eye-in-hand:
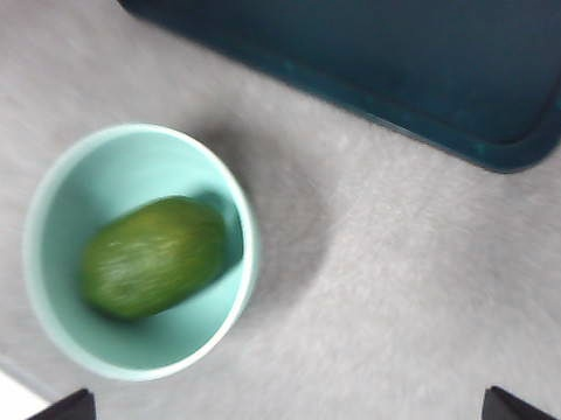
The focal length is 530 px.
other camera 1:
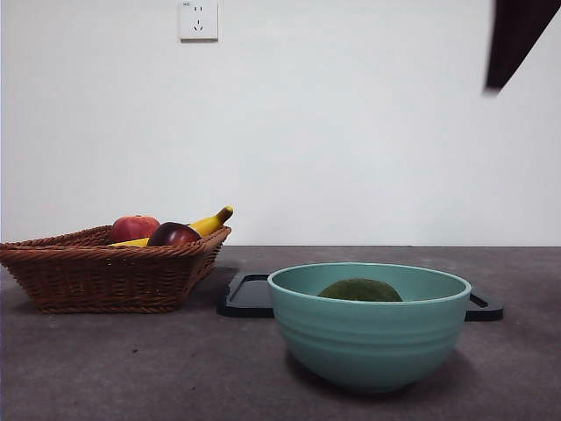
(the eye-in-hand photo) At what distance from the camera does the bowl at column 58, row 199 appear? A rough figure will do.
Maybe 27 centimeters.
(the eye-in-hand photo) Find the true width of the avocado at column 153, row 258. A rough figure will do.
Somewhere near 5 centimeters.
